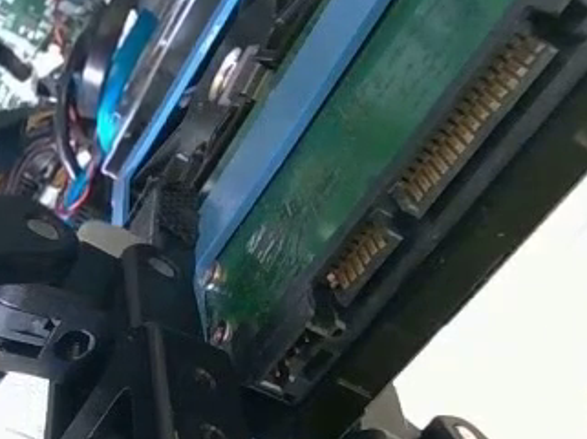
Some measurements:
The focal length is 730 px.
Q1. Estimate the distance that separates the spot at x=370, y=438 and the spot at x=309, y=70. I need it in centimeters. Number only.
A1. 5.9

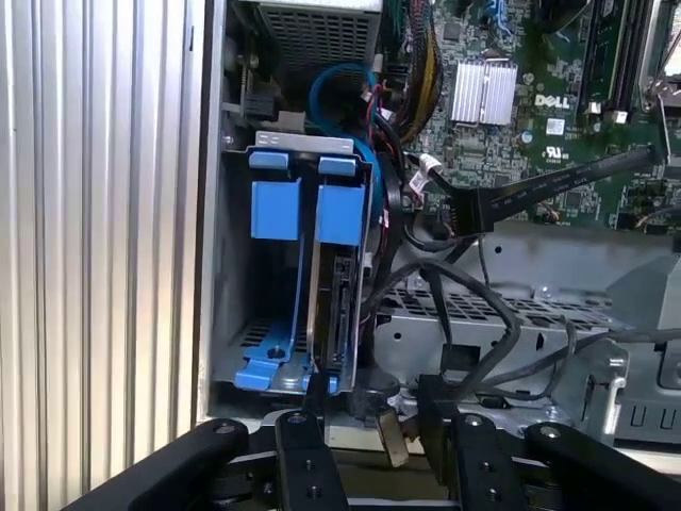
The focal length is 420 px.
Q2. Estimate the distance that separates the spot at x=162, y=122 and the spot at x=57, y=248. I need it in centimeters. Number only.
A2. 13.8

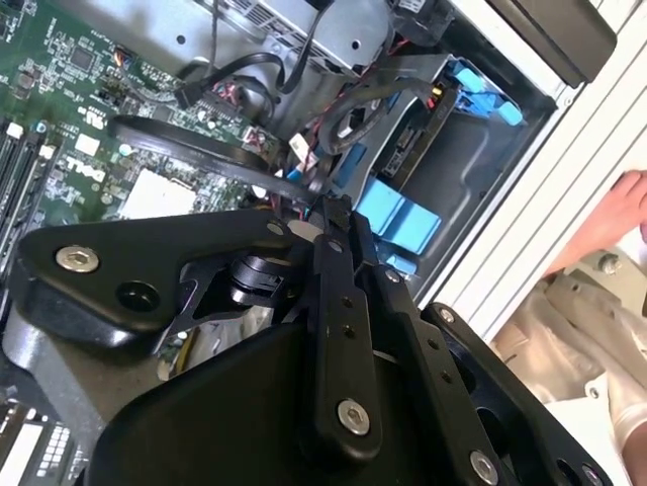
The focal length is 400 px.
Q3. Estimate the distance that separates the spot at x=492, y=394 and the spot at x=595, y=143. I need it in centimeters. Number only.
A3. 45.8

